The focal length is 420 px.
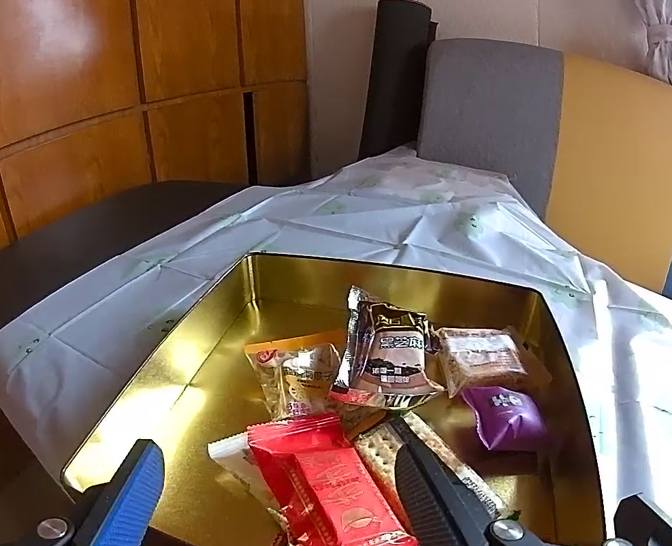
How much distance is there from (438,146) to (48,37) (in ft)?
3.147

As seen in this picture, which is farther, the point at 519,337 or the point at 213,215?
the point at 213,215

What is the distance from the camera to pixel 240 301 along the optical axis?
383 mm

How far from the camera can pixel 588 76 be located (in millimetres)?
852

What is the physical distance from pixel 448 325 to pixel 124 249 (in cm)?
43.3

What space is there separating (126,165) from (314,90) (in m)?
0.865

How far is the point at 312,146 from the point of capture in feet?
5.210

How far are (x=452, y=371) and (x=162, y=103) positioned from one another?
92.8 centimetres

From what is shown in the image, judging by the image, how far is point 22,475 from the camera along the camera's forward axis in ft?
2.349

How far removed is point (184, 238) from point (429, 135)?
0.784 metres

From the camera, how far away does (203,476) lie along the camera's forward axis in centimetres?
22.7

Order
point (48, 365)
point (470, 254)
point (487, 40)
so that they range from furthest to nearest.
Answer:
1. point (487, 40)
2. point (470, 254)
3. point (48, 365)

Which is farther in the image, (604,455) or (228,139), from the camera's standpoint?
(228,139)

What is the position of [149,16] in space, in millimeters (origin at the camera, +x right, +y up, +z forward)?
(-402, 621, 780)

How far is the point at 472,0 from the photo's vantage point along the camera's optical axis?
1091 millimetres

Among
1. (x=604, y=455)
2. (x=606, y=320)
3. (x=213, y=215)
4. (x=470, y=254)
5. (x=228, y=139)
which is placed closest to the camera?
(x=604, y=455)

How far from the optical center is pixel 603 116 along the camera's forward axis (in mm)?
852

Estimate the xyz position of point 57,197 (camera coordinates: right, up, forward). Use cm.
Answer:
(-54.7, 17.1, 70.0)

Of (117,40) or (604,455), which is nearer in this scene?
(604,455)

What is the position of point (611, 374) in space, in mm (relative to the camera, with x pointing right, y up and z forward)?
(262, -82, 324)

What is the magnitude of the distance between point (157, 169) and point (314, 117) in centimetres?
76.8

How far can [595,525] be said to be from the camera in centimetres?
15.0

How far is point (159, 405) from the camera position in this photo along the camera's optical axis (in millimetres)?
260
